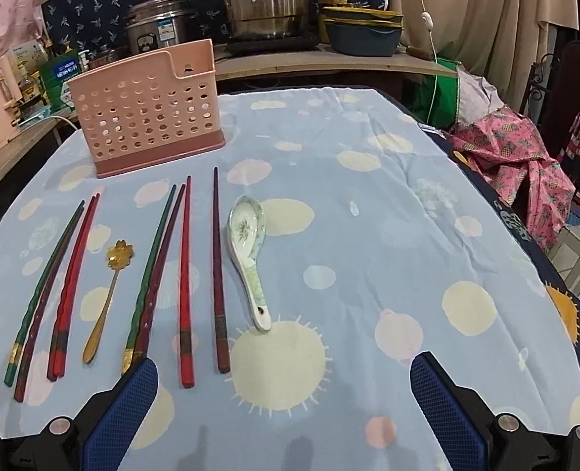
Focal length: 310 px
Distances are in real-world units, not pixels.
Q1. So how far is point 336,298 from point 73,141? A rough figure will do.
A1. Roughly 61cm.

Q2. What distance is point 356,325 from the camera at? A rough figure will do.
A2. Roughly 20cm.

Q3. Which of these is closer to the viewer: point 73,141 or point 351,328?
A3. Point 351,328.

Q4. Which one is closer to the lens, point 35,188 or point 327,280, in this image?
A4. Point 327,280.

